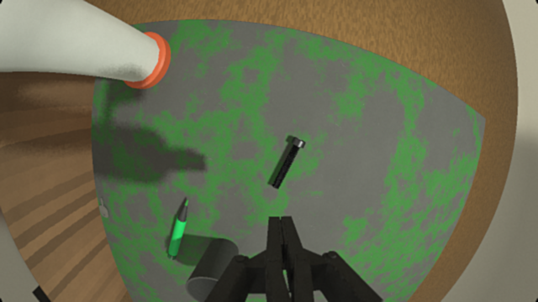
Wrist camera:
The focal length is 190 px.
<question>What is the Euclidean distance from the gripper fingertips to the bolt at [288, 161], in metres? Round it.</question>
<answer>My estimate: 0.14 m.</answer>
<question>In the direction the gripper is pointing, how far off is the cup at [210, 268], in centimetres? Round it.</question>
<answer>7 cm or so.</answer>
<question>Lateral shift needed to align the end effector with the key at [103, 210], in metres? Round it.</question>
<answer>Something like 0.35 m left.</answer>
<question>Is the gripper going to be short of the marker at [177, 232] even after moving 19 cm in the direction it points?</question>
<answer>No</answer>
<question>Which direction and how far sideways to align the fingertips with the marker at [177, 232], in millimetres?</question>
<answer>Probably 158 mm left.</answer>
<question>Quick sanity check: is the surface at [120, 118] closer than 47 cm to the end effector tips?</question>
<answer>Yes</answer>
